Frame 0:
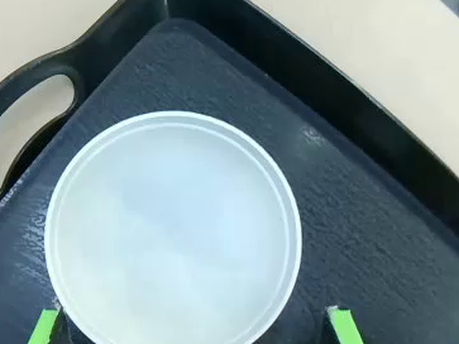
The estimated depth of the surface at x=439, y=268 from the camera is 28.4 centimetres.
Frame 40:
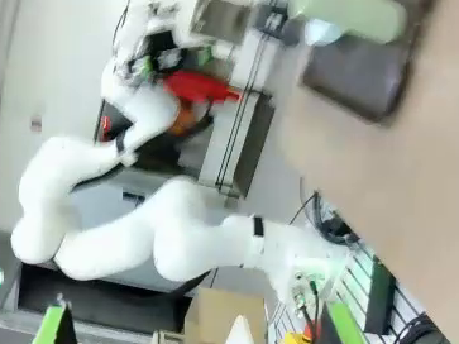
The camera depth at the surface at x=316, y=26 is 86.5 centimetres.
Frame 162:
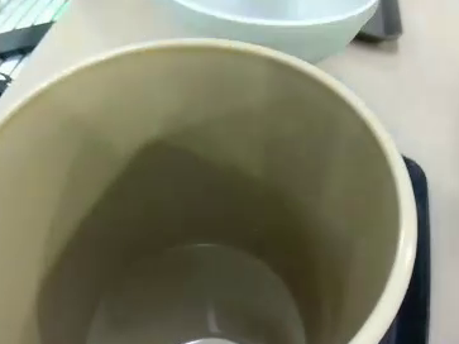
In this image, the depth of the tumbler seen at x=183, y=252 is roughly 15.2 centimetres.
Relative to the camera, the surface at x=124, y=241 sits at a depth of 13.7 centimetres.
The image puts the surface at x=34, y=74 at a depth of 47.8 centimetres.
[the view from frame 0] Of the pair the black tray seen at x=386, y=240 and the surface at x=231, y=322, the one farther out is the black tray seen at x=386, y=240.
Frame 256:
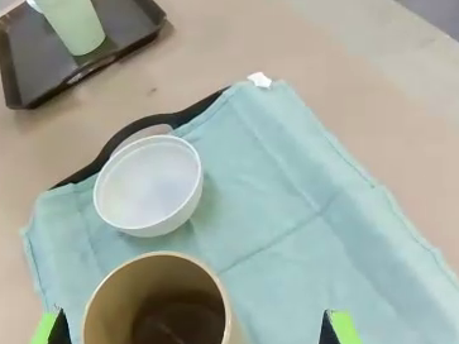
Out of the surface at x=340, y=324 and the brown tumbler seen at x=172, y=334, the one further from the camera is the brown tumbler seen at x=172, y=334.
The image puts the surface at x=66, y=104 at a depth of 64.6 centimetres.
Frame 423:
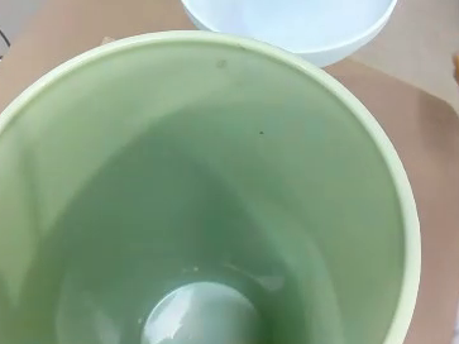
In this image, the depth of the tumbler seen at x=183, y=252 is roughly 16.3 centimetres.
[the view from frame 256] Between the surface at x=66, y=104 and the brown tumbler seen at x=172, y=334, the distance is 43.9 centimetres.
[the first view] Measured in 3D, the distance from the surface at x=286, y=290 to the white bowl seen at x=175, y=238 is 6.9 centimetres.
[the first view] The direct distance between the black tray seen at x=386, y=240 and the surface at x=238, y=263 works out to 10.0 centimetres.
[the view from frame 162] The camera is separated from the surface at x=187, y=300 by 15.8 centimetres.
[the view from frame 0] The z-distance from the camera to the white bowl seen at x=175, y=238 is 23.9 centimetres.
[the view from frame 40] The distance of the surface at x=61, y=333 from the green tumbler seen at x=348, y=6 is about 62.2 centimetres.
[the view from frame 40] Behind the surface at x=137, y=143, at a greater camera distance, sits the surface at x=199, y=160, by 366.5 centimetres.
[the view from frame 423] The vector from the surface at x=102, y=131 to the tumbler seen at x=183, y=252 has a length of 6.8 centimetres.
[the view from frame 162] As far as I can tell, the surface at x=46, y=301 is 11.3 centimetres from the camera.
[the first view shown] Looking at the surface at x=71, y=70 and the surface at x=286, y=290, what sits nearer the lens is the surface at x=286, y=290.
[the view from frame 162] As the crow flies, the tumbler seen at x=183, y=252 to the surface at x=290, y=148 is 5.7 centimetres.
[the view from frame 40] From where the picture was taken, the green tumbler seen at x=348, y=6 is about 62.6 centimetres away.
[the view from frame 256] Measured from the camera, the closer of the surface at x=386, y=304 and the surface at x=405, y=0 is the surface at x=386, y=304.
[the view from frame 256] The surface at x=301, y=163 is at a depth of 45.4 centimetres.
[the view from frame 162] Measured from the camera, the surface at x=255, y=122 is 11.7 centimetres away.
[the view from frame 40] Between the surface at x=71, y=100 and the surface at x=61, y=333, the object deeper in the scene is the surface at x=71, y=100.
